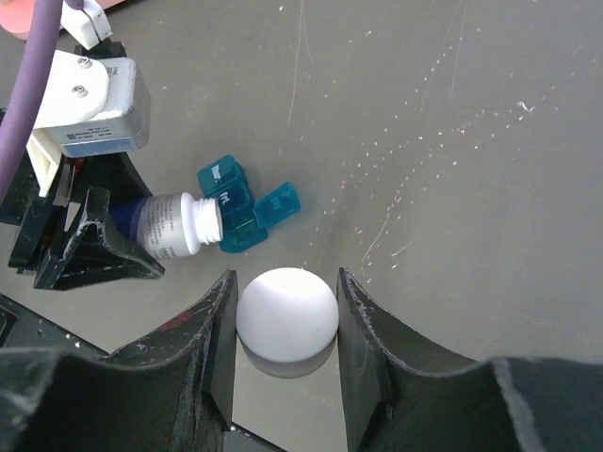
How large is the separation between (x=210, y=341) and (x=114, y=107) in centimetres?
13.0

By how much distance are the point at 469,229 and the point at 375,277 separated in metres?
0.08

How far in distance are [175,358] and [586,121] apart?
33.1cm

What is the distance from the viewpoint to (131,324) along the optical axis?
0.35 meters

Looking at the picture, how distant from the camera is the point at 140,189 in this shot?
289 millimetres

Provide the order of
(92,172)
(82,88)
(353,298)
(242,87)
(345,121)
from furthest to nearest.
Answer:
(242,87)
(345,121)
(92,172)
(82,88)
(353,298)

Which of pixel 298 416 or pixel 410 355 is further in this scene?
pixel 298 416

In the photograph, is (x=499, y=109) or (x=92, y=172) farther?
(x=499, y=109)

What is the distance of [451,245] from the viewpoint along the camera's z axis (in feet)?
0.92

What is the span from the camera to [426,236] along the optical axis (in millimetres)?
287

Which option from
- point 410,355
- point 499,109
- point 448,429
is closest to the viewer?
point 448,429

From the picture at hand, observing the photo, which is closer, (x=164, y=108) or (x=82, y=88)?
(x=82, y=88)

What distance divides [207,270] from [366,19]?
0.29 metres

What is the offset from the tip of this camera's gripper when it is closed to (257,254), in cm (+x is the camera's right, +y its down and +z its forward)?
(-3.5, 0.3, 18.0)

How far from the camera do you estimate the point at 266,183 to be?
1.142ft

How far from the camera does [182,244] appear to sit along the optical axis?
0.28 m

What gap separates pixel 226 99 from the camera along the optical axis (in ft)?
1.29

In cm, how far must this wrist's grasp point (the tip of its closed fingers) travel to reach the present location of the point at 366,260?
15.8

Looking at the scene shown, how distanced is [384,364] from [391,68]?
33.2 cm

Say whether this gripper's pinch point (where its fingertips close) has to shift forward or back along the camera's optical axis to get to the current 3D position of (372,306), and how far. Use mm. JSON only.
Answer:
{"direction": "back", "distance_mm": 43}

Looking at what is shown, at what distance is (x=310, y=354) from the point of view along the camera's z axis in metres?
0.12

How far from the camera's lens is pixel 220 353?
0.09m

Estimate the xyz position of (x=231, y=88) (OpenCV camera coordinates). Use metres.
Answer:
(-0.075, -0.151, 0.397)

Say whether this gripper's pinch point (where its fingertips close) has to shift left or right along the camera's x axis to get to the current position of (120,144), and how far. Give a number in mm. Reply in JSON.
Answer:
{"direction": "left", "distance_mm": 83}

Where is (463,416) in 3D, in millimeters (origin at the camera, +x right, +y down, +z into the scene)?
(19, 22, 42)

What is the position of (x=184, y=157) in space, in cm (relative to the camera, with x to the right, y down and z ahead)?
(-12.4, -7.6, 39.0)

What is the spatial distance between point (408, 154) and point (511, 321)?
0.491ft
